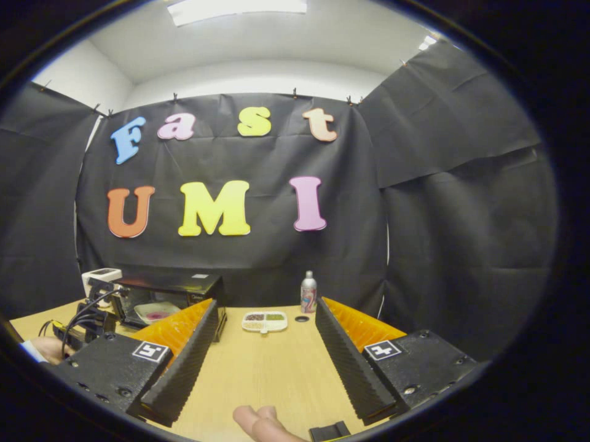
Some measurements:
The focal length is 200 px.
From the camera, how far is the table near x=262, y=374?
0.320 meters
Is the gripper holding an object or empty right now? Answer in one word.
Empty
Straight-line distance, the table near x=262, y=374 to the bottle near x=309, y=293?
0.426 meters
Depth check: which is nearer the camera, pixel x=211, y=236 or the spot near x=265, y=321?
the spot near x=265, y=321
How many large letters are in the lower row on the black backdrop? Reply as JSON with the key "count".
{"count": 3}
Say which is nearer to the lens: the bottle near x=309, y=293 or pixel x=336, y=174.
the bottle near x=309, y=293
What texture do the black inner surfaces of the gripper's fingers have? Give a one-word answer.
Ridged
